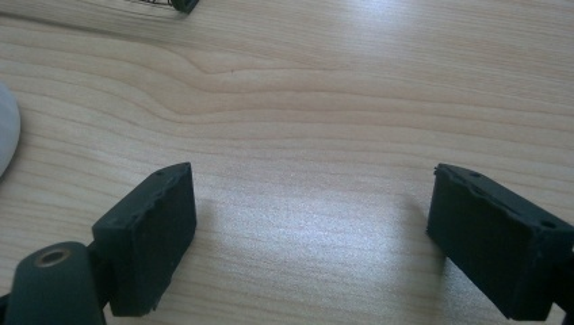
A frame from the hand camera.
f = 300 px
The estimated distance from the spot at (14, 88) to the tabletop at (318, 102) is 13.9 centimetres.
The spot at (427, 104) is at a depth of 12.9 centimetres.
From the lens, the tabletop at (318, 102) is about 13.0 centimetres away.
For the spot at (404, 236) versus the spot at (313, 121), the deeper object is the spot at (313, 121).
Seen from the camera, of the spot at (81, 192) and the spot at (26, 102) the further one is the spot at (26, 102).
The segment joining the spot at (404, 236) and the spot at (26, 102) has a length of 16.7 centimetres.
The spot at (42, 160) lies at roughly 11.6 centimetres from the camera.
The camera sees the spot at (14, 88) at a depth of 13.3 centimetres.
